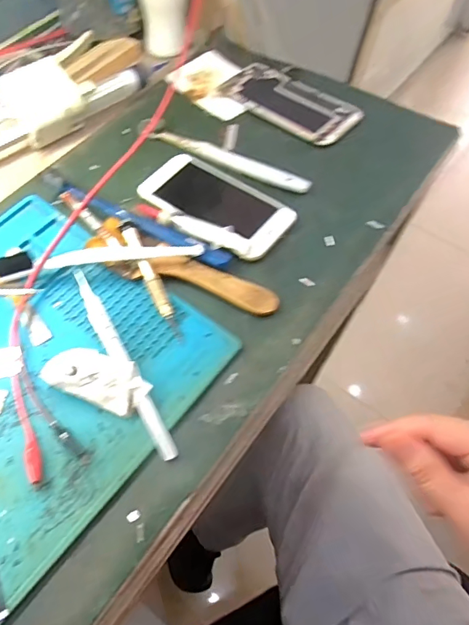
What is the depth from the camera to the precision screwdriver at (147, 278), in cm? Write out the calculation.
Opposite edges: (125, 222), (177, 336)
Actual size across the view ~ 10.0 cm
Apparent size = sqrt((177 - 125)**2 + (336 - 222)**2) = 125 px
Focal length ~ 460 px
Distance from the camera = focal length * actual size / apparent size = 460 * 10.0 / 125 = 36.8 cm
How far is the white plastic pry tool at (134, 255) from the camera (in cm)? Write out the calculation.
Opposite edges: (46, 261), (204, 246)
Actual size across the view ~ 13.2 cm
Apparent size = sqrt((204 - 46)**2 + (261 - 246)**2) = 159 px
Distance from the camera = focal length * actual size / apparent size = 460 * 13.2 / 159 = 38.2 cm
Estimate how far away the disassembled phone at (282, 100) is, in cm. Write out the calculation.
Opposite edges: (232, 76), (348, 132)
Actual size across the view ~ 13.9 cm
Apparent size = sqrt((348 - 232)**2 + (132 - 76)**2) = 129 px
Distance from the camera = focal length * actual size / apparent size = 460 * 13.9 / 129 = 49.6 cm
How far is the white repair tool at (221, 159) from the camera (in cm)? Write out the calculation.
Opposite edges: (157, 133), (309, 189)
Actual size across the view ~ 15.9 cm
Apparent size = sqrt((309 - 157)**2 + (189 - 133)**2) = 162 px
Distance from the camera = focal length * actual size / apparent size = 460 * 15.9 / 162 = 45.1 cm
